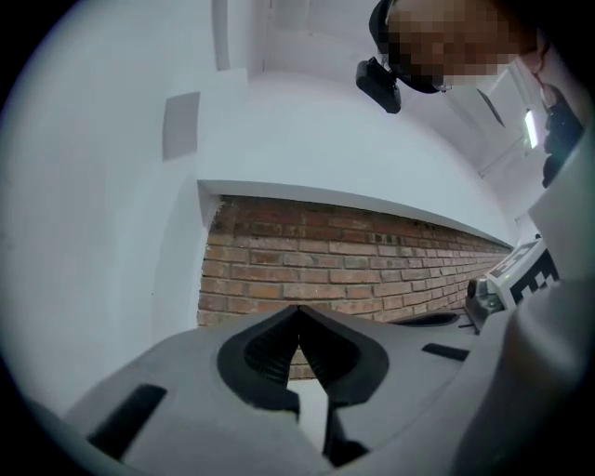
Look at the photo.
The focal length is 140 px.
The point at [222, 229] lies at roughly 51.8 centimetres from the camera.
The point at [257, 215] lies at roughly 55.9 centimetres from the camera.
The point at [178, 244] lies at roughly 34.3 centimetres from the camera.
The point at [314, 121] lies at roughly 55.6 centimetres from the camera.
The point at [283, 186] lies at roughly 45.7 centimetres from the camera.
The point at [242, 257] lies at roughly 49.3 centimetres from the camera.
